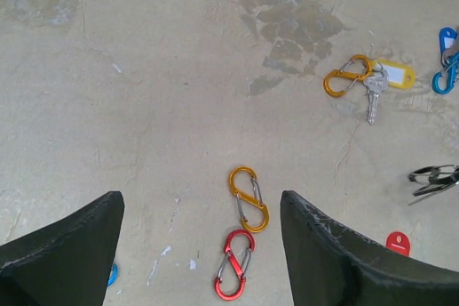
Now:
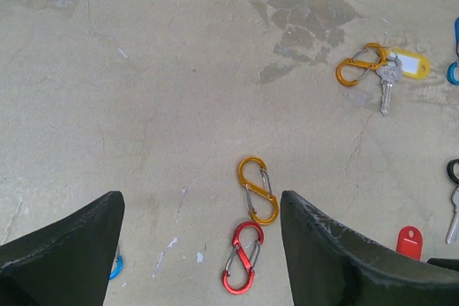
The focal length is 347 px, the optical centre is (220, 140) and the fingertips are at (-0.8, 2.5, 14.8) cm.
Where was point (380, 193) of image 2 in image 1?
[368, 200]
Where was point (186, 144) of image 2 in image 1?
[179, 155]
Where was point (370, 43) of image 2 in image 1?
[357, 54]
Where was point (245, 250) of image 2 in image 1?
[237, 257]
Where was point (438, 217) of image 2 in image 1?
[424, 223]
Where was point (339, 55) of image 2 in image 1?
[327, 67]
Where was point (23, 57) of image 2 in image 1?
[21, 73]
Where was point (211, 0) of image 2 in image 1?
[202, 15]
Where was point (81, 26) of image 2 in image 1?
[76, 42]
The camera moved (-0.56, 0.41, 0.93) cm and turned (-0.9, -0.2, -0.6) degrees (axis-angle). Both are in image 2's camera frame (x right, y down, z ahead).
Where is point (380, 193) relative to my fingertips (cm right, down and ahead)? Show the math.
Same point in image 1: (368, 200)
Lens distortion: small
With the camera's turn undone = (368, 200) rotated by (0.9, 0.2, 0.6) degrees = (368, 196)
Disparity in x = 368 - 380 = -12 px
Pixels from centre = 368 - 220 = 148 px
Depth = (focal length × move right - pixels from centre × move ahead) / disparity = (347 × (-0.56) - 148 × 0.93) / (-12) = (-194.32 - 137.64) / (-12) = -331.96 / (-12) = 27.7 cm
Right of the camera = (x - centre x) × depth / focal length = (380 - 220) × 27.7 / 347 = 12.8 cm
Down from the camera = (y - centre y) × depth / focal length = (193 - 140) × 27.7 / 347 = 4.2 cm
Offset = (right, down, depth) - fingertips = (12.8, 4.2, 27.7) - (-0.8, 2.5, 14.8) = (13.6, 1.7, 12.9) cm
Is that point where the fingertips would close? no
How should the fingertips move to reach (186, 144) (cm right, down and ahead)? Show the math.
Same point in image 1: (179, 155)
Lens distortion: small
With the camera's turn undone = (179, 155) rotated by (0.9, 0.2, 0.6) degrees = (180, 149)
Disparity in x = 180 - 186 = -6 px, too small to triangulate
Estimated depth ≈ 25.3 cm
Right of the camera = (x - centre x) × depth / focal length = (186 - 220) × 25.3 / 347 = -2.5 cm
Down from the camera = (y - centre y) × depth / focal length = (144 - 140) × 25.3 / 347 = 0.3 cm
Offset = (right, down, depth) - fingertips = (-2.5, 0.3, 25.3) - (-0.8, 2.5, 14.8) = (-1.7, -2.2, 10.5) cm
Is that point where the fingertips would close? no
